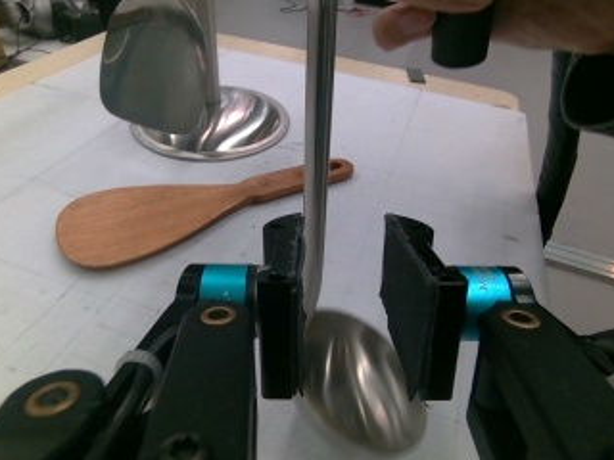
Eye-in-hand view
**depth of the spot at column 31, row 64
[cm]**
47.9

**distance from the spot at column 377, row 158 to the wooden rice paddle seen at column 156, row 217, in cm?**
20.1

**Depth check: is the wooden rice paddle seen at column 156, row 217 in front of the spot at column 269, row 380 from the camera's point of view? (Y/N)**
N

**What is the direct line distance between the spot at column 407, row 23 and the spot at column 269, row 380, in cm?**
15.1

**How far is the spot at column 407, row 23 from where the picture was taken, in cm?**
16.9

**Quick one: the spot at column 367, row 135 or the spot at column 421, row 207, which is farther out from the camera?**
spot at column 367, row 135

